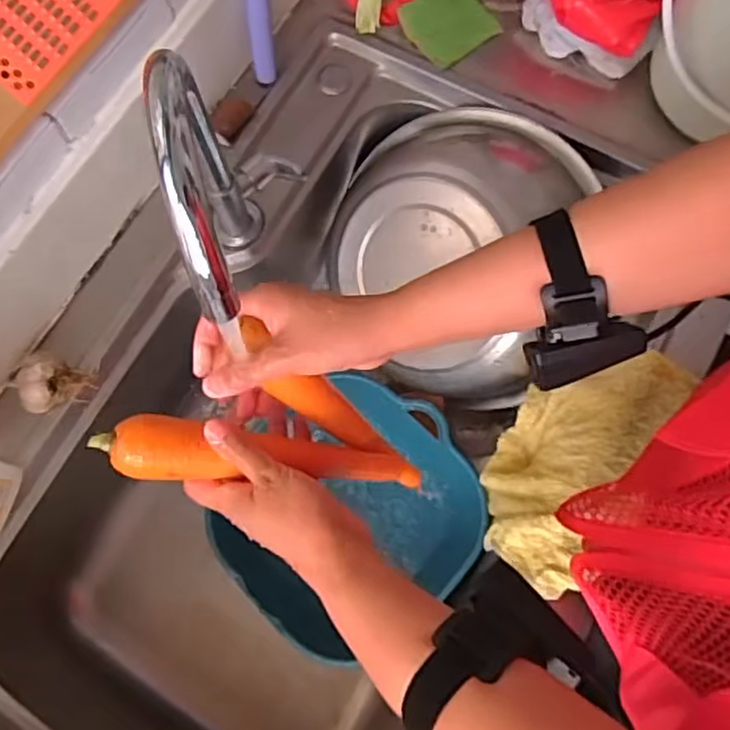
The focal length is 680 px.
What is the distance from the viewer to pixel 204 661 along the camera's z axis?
0.773m

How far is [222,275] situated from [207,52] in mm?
707

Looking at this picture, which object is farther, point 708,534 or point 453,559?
point 453,559

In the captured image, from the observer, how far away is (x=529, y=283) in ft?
1.386

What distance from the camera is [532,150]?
0.687m

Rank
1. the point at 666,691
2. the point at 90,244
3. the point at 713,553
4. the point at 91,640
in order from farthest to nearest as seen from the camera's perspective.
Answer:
1. the point at 91,640
2. the point at 90,244
3. the point at 666,691
4. the point at 713,553

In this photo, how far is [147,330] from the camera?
650 millimetres

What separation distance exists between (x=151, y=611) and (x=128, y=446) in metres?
0.406

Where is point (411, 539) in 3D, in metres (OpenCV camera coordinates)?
(0.047, 0.189, 0.778)

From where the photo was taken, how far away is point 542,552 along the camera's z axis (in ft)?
1.947

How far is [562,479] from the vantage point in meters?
0.611

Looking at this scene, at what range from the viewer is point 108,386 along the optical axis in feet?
2.084

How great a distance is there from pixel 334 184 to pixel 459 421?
31.2 cm

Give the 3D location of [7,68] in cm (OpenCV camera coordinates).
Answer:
(-26.6, -22.1, 46.8)

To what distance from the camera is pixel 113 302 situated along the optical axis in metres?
0.638

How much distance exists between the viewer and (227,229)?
65.0 centimetres

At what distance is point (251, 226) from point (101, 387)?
212mm

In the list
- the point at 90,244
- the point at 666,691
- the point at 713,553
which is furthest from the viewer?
the point at 90,244

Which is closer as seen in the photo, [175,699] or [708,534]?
[708,534]

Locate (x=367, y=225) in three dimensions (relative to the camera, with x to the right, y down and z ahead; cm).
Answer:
(0.1, -14.3, 69.0)

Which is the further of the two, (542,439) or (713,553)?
(542,439)

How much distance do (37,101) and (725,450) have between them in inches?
19.84

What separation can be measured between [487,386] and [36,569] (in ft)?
1.698
